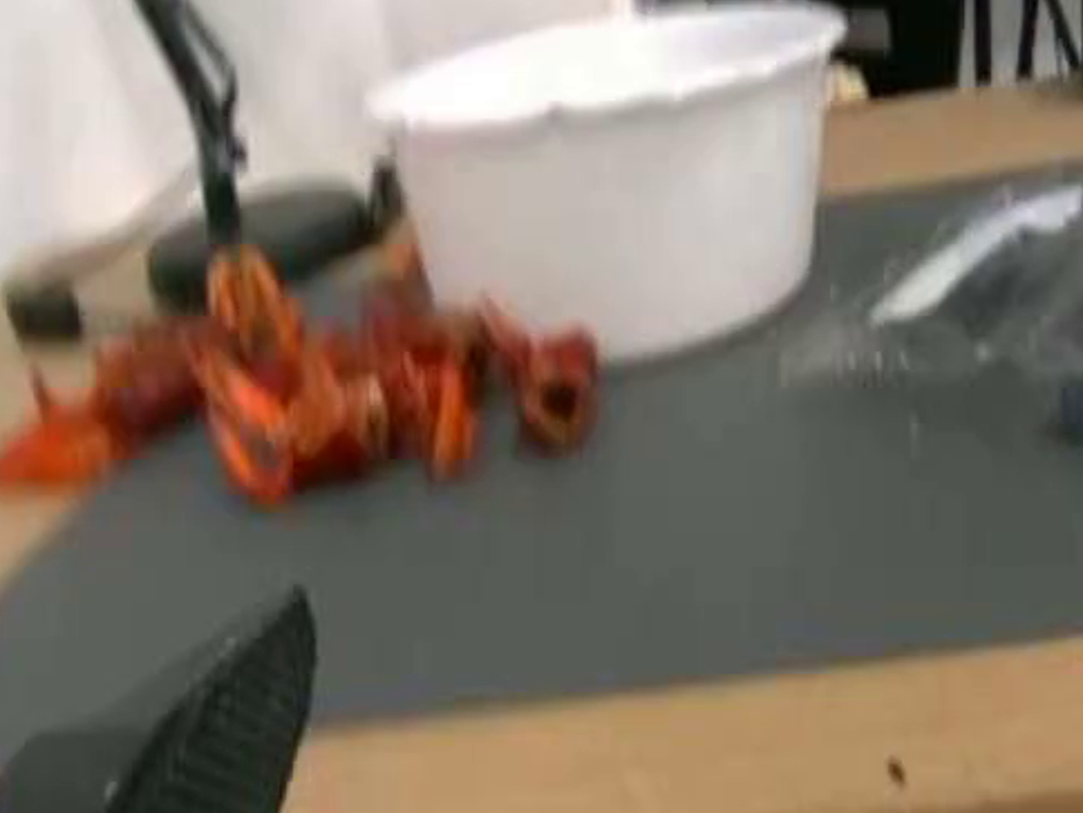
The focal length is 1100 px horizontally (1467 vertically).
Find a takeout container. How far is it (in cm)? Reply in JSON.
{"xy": [605, 171], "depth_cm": 43.6}
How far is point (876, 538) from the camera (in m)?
0.342
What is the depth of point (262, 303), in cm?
59.9
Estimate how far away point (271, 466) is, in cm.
42.6
